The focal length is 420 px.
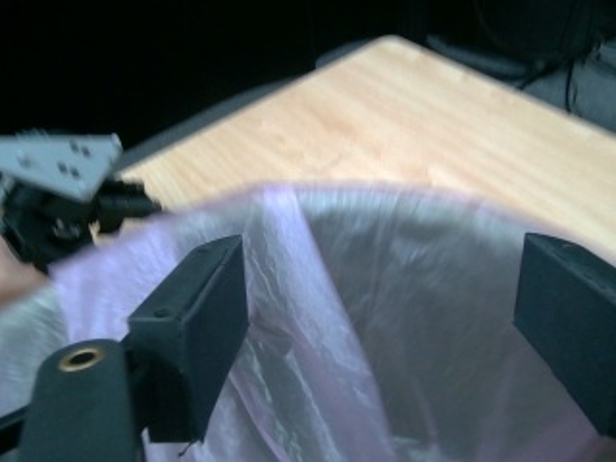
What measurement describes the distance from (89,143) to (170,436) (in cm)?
27.7

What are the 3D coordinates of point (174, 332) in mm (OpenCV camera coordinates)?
(-20, 16, 67)

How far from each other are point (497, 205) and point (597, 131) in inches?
6.15

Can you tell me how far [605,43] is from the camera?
1.605 metres

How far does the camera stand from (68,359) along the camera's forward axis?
0.213 feet

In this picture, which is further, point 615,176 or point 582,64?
point 582,64

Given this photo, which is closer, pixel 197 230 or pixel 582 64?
pixel 197 230

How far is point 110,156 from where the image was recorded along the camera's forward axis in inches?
11.92

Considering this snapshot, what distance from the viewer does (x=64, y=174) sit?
0.279 metres

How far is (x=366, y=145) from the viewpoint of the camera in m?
0.445

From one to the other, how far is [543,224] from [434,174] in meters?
0.110

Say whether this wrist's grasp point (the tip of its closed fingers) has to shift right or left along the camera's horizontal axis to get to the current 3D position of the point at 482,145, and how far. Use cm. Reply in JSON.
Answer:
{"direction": "right", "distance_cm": 16.2}

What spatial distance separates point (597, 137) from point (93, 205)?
46.8 centimetres

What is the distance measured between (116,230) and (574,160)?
1.414ft

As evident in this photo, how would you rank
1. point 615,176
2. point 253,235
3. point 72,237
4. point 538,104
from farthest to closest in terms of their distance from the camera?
point 538,104 → point 615,176 → point 72,237 → point 253,235

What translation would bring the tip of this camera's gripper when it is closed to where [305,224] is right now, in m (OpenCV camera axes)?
(-0.020, -0.009, 0.015)

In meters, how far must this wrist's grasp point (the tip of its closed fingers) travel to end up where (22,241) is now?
0.279

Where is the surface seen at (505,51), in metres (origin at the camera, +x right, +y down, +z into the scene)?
(0.726, -0.664, 1.474)

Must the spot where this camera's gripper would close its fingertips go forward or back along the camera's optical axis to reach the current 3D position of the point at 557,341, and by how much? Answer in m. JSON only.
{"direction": "back", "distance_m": 0.031}

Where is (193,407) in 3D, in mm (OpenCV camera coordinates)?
(-19, 29, 70)

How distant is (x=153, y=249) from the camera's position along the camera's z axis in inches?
4.97

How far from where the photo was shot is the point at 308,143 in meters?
0.461

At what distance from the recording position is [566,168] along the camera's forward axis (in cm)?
38.1

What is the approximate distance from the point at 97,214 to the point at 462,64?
1.610 m

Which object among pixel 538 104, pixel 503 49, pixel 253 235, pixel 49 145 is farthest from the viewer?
pixel 503 49

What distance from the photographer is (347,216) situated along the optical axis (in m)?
0.126

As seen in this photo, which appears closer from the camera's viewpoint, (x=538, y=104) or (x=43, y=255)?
(x=43, y=255)
